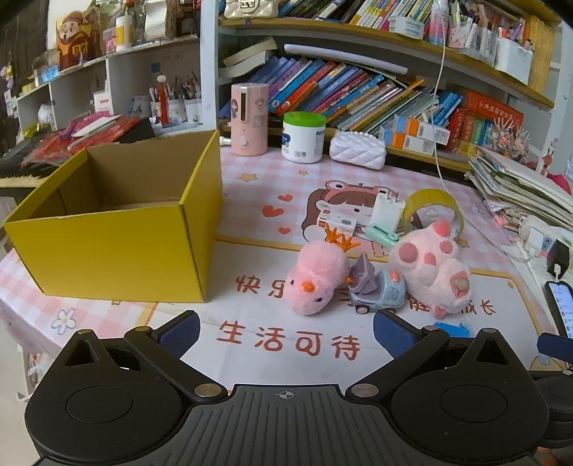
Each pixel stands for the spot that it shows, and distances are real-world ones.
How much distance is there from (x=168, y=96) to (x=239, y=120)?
1.547ft

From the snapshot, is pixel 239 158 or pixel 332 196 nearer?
pixel 332 196

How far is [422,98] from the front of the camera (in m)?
0.555

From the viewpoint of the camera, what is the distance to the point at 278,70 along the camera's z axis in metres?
0.584

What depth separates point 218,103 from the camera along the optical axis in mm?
588

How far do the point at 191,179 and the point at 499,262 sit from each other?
46.7 cm

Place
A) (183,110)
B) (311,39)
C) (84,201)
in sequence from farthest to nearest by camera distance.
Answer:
(183,110)
(311,39)
(84,201)

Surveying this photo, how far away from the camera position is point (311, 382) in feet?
0.687

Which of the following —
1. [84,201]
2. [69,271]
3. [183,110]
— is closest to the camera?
[69,271]

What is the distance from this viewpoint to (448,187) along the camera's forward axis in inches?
21.64

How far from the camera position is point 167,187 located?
15.73 inches

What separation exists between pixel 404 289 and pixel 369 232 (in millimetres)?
126

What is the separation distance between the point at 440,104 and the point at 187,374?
774 mm

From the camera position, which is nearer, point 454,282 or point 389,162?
point 454,282

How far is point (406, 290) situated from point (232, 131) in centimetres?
48.6

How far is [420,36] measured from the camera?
0.401 m

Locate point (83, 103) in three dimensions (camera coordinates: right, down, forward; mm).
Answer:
(-930, -651, 812)

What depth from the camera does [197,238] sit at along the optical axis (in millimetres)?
236

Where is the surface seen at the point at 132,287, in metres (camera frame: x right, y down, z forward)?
(-0.162, 0.042, 0.243)

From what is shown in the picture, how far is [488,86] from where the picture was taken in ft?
1.924

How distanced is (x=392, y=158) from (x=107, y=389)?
2.310 ft

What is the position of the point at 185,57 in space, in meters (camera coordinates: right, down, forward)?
(-0.378, -0.698, 0.747)

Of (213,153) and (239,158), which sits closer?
(213,153)
